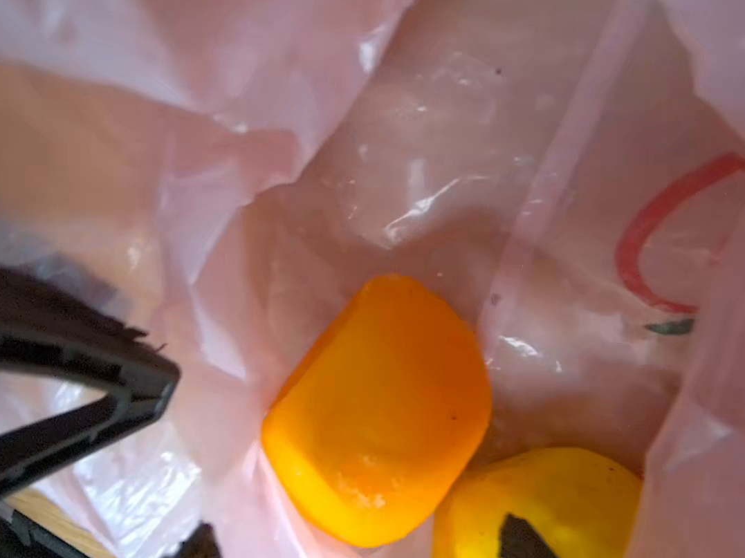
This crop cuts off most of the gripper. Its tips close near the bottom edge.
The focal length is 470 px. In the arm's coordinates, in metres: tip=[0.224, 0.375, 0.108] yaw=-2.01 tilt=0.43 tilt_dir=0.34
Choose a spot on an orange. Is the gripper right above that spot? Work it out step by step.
Orange: pixel (376, 420)
Where the gripper would land: (385, 481)
Offset right in the picture ≈ -0.005 m
Offset up in the picture ≈ 0.012 m
Picture right, in the arm's axes = (cos(yaw), sin(yaw)) = (cos(-2.01), sin(-2.01)) = (-0.425, -0.905)
Picture up, in the arm's axes = (-sin(yaw), cos(yaw)) = (0.905, -0.425)
Move = offset right × picture right + offset up × picture up = -0.005 × (-0.425, -0.905) + 0.012 × (0.905, -0.425) = (0.013, -0.001) m
Target = tip + move = (0.224, 0.375) + (0.013, -0.001) = (0.237, 0.374) m
Distance to move = √(0.013² + (-0.001)²) = 0.013 m
Lined up (within 0.02 m)? 0.013 < 0.02, so yes
